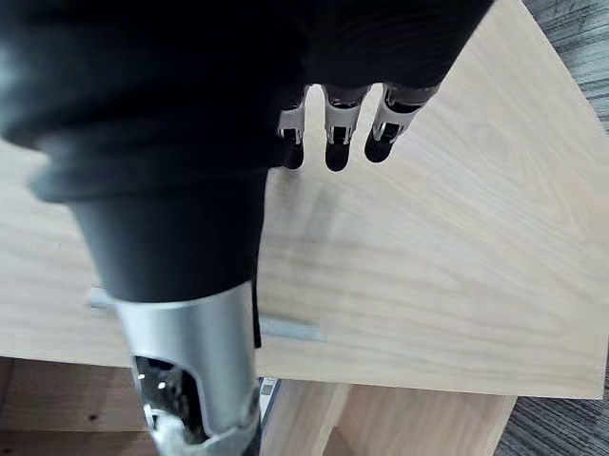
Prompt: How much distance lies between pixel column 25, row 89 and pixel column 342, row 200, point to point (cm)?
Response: 19.8cm

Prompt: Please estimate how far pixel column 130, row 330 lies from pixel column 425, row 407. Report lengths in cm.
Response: 76.5cm

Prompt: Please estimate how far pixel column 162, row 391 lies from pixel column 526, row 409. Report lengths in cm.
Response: 75.8cm

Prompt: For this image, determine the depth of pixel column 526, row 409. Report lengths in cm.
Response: 55.6cm

